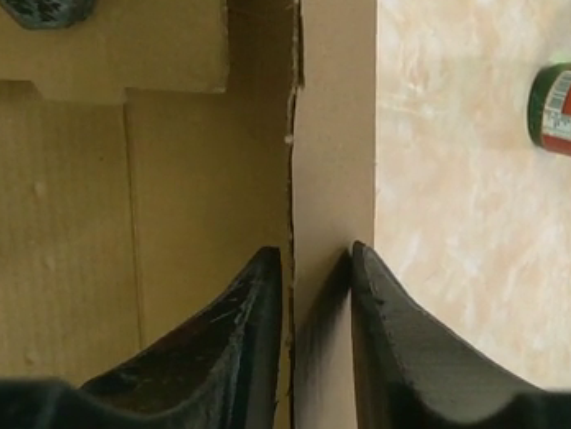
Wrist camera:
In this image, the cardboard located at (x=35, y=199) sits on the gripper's left.
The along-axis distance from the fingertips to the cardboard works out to 0.032 m.
